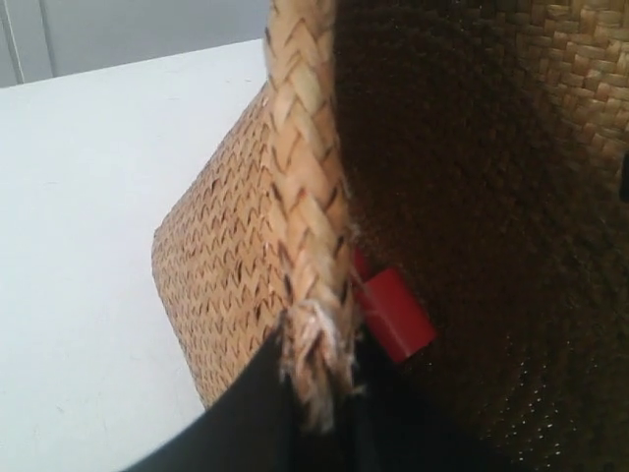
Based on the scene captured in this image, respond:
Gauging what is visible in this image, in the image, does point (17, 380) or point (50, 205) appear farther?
point (50, 205)

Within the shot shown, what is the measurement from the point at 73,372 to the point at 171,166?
0.227 metres

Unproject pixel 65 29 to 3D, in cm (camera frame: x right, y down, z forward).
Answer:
(-44.6, -33.3, 88.0)

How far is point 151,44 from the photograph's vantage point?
0.995m

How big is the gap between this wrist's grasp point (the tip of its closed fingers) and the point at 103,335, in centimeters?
31.4

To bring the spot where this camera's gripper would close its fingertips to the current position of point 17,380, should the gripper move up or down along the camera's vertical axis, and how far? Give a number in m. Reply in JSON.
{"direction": "down", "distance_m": 0.085}

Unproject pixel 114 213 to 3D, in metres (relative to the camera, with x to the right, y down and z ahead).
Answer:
(-0.186, 0.000, 0.456)

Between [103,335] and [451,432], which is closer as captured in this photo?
[451,432]

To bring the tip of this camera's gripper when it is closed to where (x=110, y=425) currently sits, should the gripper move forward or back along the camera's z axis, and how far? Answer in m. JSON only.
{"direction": "forward", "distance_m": 0.221}

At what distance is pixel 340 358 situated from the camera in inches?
3.13

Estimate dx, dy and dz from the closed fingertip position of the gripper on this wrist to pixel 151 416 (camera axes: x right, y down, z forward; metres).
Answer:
(-0.117, 0.113, 0.230)

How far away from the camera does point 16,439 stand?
12.70 inches

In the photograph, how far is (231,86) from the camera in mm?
624

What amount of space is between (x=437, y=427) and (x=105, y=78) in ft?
1.984

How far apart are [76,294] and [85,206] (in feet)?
0.310

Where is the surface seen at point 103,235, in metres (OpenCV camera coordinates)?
(-0.188, 0.019, 0.439)

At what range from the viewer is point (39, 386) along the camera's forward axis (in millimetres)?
346

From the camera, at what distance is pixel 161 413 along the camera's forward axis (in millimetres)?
352

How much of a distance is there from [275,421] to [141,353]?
341 millimetres

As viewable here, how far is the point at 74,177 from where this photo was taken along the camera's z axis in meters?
0.474

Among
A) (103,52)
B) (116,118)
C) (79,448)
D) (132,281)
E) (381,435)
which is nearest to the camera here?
(381,435)

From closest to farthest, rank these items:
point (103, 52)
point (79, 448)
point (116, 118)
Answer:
point (79, 448), point (116, 118), point (103, 52)

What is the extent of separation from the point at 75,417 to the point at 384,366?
328 millimetres

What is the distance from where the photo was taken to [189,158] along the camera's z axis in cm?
52.4

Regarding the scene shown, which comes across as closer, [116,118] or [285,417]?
[285,417]

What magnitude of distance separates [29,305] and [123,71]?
0.324 metres

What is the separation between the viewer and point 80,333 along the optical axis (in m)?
0.377
